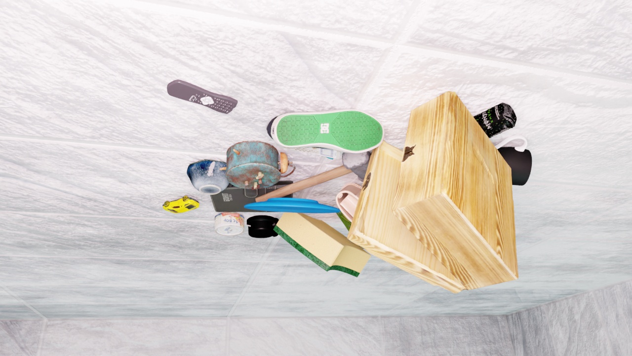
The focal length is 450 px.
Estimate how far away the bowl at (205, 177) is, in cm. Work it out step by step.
Endpoints: (187, 173), (225, 173)
Actual span ≈ 8.9 cm
Apparent span = 225 - 187 = 38 px
Distance from the camera = focal length * actual span / apparent span = 450 * 8.9 / 38 = 105.4 cm
